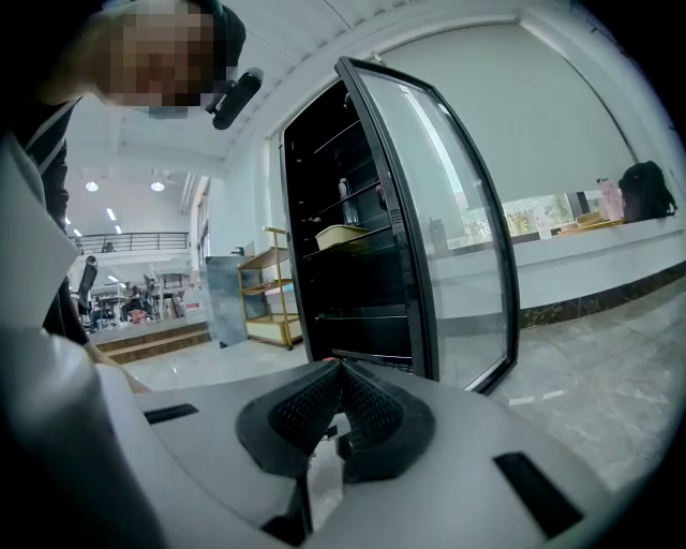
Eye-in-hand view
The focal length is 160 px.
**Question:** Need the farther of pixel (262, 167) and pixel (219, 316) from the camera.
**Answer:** That's pixel (262, 167).

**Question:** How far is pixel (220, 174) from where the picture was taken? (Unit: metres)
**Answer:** It's roughly 2.23 meters from the lens.

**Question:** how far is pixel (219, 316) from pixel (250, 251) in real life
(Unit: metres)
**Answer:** Close to 0.80 meters.

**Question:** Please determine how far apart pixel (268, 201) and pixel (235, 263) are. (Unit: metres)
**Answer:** I'd say 0.89 meters.

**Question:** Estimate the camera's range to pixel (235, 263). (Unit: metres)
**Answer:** It's roughly 1.37 meters from the lens.

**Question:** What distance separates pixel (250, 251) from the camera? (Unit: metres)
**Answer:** Approximately 1.68 meters.

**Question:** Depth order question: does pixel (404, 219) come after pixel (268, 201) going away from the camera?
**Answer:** No.

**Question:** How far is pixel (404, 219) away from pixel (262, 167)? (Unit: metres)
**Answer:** Around 2.29 meters.

